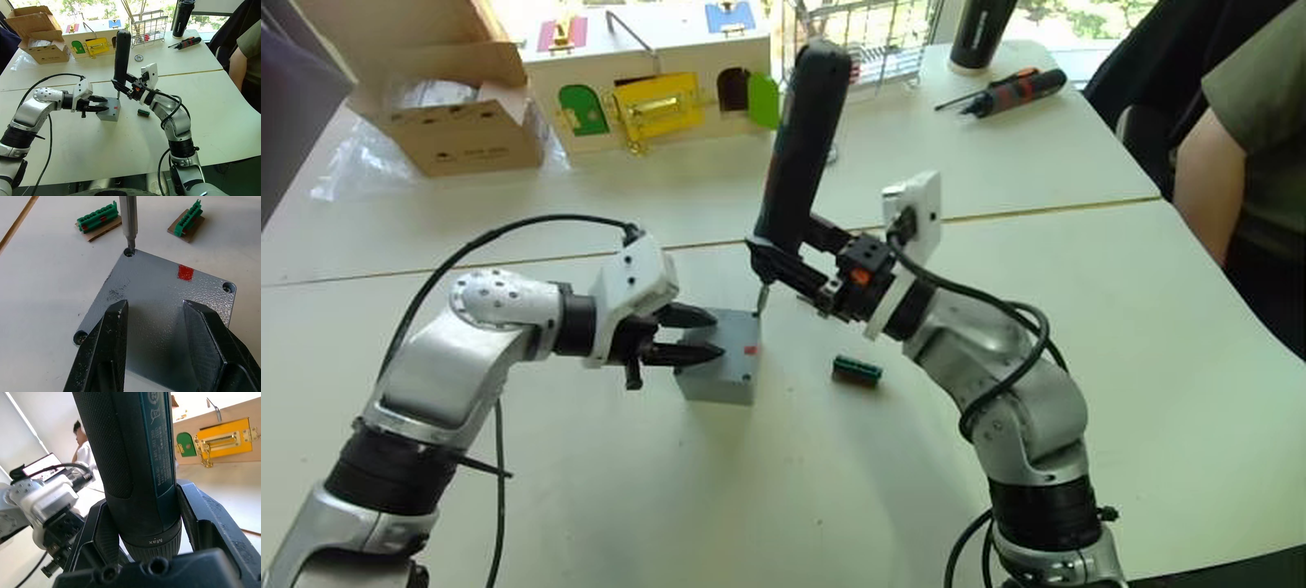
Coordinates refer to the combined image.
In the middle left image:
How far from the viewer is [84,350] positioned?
65mm

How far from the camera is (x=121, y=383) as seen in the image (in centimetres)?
6.9

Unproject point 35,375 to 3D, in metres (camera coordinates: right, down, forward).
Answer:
(-0.066, 0.056, 0.129)

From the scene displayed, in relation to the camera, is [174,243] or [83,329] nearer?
[83,329]

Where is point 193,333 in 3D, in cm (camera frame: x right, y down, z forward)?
(2.9, 1.8, 8.2)

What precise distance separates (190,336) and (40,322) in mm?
117

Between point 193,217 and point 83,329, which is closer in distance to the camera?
point 83,329

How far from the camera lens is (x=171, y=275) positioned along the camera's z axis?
0.110m

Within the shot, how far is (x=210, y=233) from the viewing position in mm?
197

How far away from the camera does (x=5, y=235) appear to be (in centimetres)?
19.1

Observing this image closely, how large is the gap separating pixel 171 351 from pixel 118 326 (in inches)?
1.46

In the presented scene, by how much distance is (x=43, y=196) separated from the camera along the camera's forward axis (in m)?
0.219

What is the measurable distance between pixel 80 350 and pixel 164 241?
0.513 ft

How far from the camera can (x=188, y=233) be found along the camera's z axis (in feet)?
0.633

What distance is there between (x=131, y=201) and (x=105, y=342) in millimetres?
66

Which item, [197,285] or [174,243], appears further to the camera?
[174,243]

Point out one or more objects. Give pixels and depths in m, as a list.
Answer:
- lid (152, 279): 0.109 m

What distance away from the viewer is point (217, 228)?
7.87 inches
